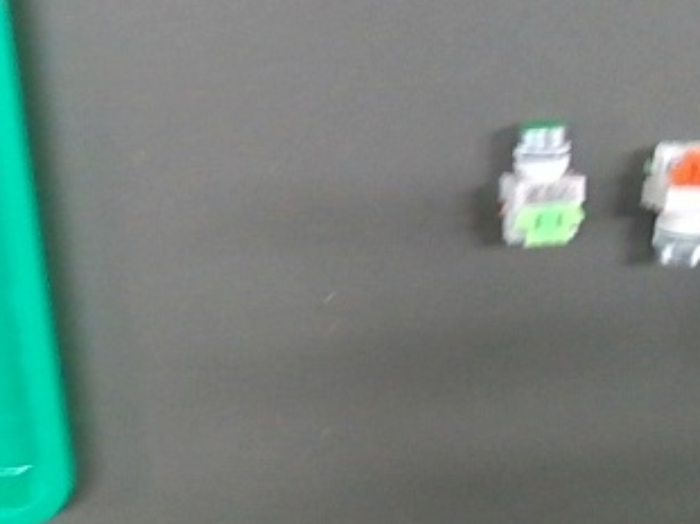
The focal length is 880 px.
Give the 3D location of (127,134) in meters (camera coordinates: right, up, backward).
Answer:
(-0.120, 0.068, -0.463)

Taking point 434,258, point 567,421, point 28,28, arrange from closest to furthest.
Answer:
point 28,28, point 434,258, point 567,421

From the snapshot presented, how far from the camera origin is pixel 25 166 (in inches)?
17.12

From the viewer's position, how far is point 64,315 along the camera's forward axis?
486mm

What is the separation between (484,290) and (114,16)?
254mm

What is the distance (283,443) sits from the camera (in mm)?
528

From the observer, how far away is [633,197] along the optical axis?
1.683 ft

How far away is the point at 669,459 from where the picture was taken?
0.567m

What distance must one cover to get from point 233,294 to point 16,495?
17.5cm

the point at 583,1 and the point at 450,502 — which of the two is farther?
the point at 450,502

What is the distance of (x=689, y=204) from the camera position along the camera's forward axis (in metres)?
0.487

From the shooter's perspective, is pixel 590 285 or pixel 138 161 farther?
pixel 590 285

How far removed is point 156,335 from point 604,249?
0.860 feet

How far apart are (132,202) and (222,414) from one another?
139 millimetres

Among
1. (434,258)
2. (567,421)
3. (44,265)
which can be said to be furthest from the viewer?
(567,421)

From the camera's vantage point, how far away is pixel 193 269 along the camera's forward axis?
1.605 ft

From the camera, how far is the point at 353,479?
54.2 cm

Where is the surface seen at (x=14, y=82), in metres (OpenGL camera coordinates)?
(-0.166, 0.089, -0.422)

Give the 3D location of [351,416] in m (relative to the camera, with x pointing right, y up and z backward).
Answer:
(0.000, -0.094, -0.529)

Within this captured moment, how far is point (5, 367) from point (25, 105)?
0.497 ft

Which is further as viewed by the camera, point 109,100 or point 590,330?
point 590,330

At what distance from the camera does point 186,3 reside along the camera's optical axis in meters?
0.449

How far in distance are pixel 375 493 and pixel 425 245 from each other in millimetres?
162
